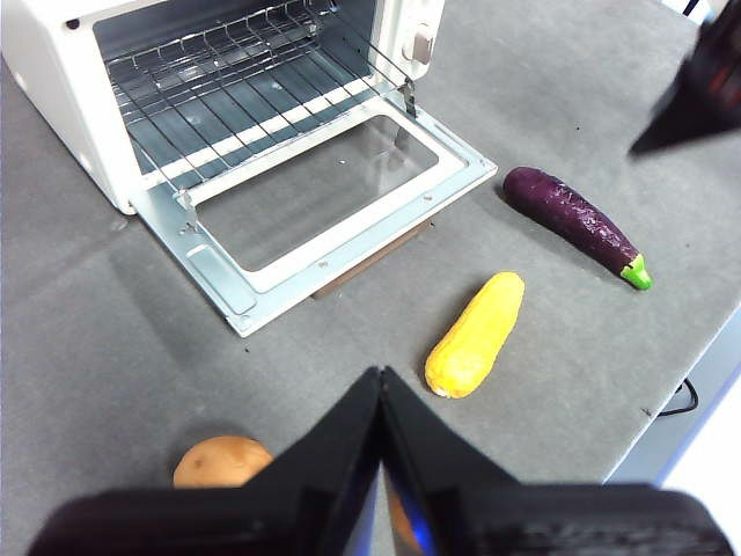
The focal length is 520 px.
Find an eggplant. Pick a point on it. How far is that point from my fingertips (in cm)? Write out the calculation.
Where the fingertips would meet: pixel (383, 404), depth ≈ 12.3 cm
Eggplant: pixel (534, 191), depth ≈ 52.1 cm
Forward = object depth − fingertip depth = 52.1 − 12.3 = 39.8 cm
Right of the fingertips ≈ 15.2 cm
Down from the fingertips ≈ -11.6 cm
Distance = √(forward² + right² + down²) = √(39.8² + 15.2² + (-11.6)²) = 44.2 cm
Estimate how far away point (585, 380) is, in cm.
44.7
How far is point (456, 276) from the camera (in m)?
0.491
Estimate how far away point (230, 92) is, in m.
0.543
